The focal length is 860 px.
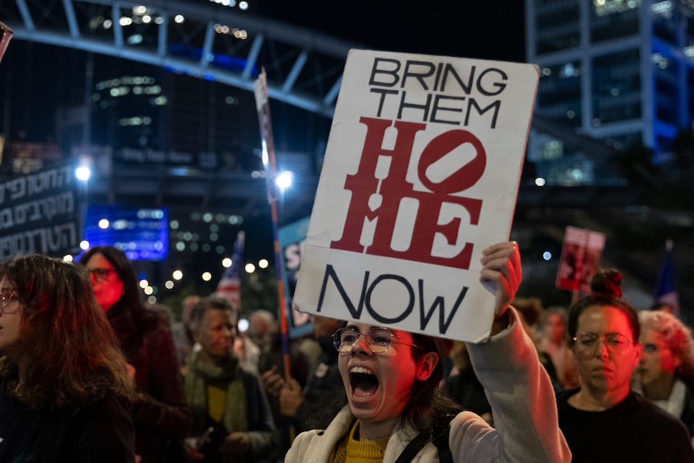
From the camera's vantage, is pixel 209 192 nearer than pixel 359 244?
No

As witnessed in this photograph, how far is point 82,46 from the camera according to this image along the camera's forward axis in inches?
1951

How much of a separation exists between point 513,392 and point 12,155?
60015 mm

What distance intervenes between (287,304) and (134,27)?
49569 mm

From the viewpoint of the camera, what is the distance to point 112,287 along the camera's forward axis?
4953mm

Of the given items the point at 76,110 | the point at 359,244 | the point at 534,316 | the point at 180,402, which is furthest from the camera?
the point at 76,110

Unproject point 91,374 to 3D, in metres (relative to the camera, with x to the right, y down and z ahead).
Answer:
(-0.96, 0.54, 3.22)

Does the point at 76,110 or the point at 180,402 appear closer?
the point at 180,402

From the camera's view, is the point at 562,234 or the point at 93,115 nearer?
the point at 562,234

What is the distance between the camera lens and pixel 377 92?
276 cm

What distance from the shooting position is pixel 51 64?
59.9 m

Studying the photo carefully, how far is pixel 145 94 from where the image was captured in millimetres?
74875

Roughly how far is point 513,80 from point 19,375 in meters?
2.14

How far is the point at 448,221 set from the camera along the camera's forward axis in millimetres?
2520

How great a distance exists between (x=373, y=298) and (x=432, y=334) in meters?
0.22

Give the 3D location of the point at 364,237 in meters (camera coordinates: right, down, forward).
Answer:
(0.05, 0.02, 2.62)

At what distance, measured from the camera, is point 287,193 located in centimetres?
5100

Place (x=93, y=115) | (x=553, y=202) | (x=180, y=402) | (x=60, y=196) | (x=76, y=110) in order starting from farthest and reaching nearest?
1. (x=93, y=115)
2. (x=76, y=110)
3. (x=553, y=202)
4. (x=60, y=196)
5. (x=180, y=402)

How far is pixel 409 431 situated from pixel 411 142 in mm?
930

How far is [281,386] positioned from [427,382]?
11.3 ft

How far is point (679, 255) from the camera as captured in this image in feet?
112

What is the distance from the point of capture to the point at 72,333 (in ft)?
10.6

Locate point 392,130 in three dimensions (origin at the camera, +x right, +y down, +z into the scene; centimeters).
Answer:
(14, -32, 270)
